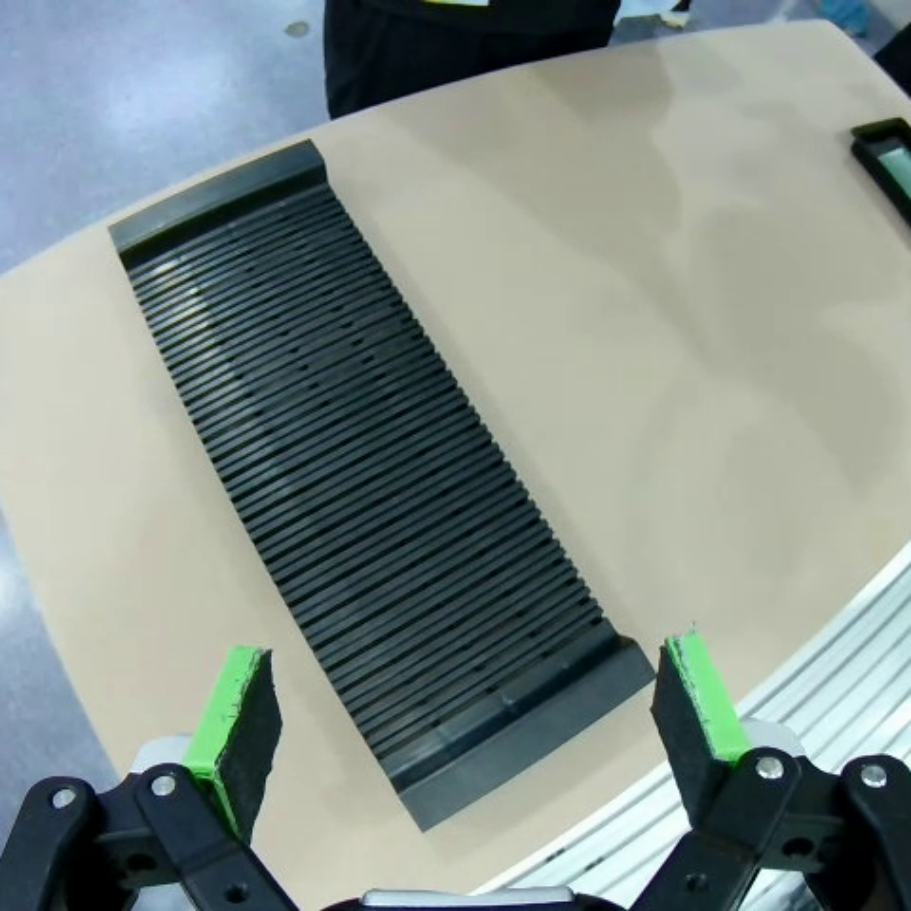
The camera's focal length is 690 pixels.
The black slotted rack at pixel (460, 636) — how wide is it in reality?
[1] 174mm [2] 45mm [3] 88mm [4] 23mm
1
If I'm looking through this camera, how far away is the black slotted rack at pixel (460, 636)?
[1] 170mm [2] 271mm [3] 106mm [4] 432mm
4
